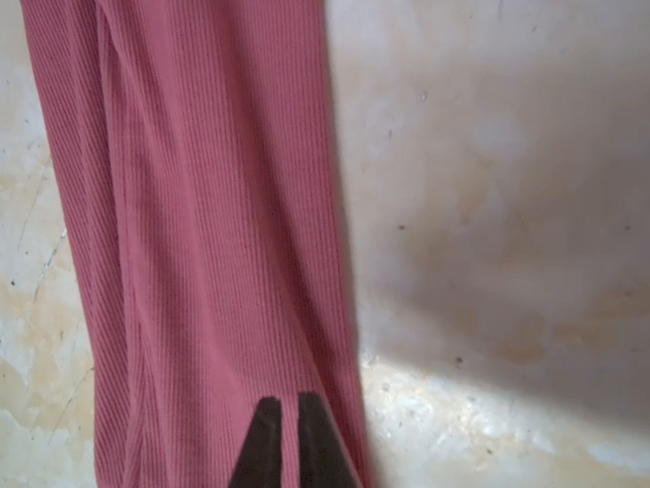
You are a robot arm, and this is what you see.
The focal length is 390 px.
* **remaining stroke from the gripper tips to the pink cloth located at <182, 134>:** 0.08 m.
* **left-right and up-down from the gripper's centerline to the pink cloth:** Left: 0.04 m, up: 0.04 m.
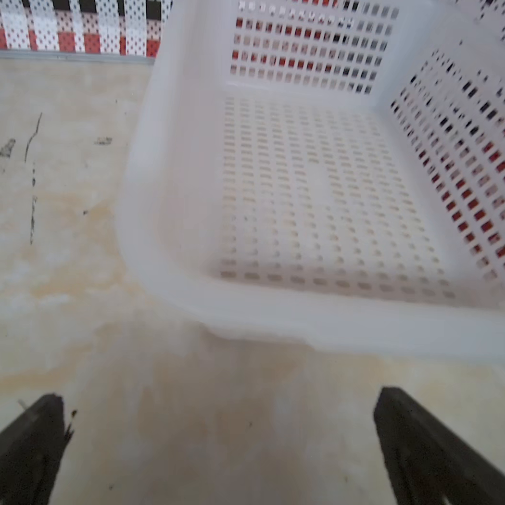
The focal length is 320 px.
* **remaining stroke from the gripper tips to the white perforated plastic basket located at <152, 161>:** 0.06 m.
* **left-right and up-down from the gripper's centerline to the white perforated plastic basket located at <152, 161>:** Left: 0.02 m, up: 0.05 m.
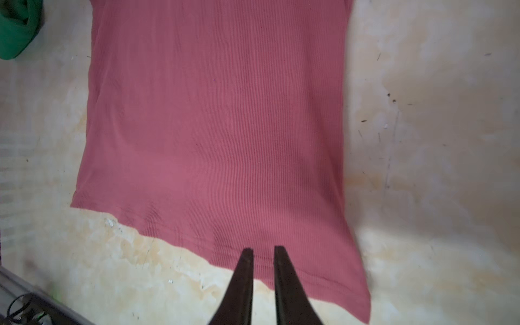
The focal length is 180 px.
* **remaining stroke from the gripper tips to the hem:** 0.09 m.
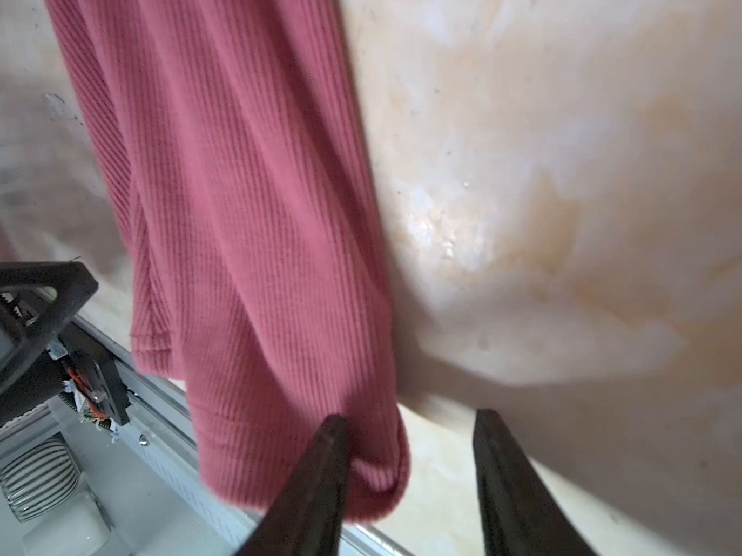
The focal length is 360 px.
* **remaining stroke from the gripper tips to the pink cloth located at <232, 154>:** 0.03 m.
